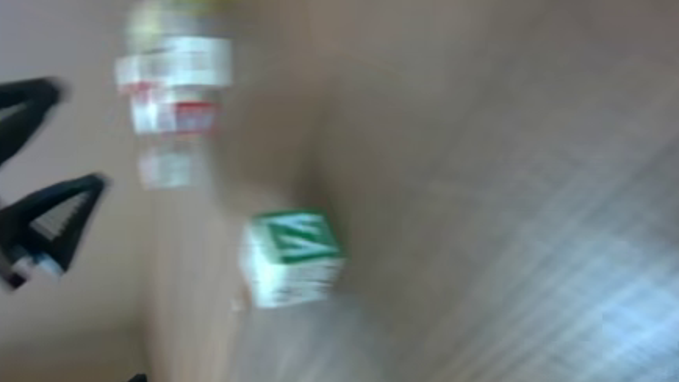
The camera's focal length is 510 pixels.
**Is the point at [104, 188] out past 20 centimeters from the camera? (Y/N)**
Y.

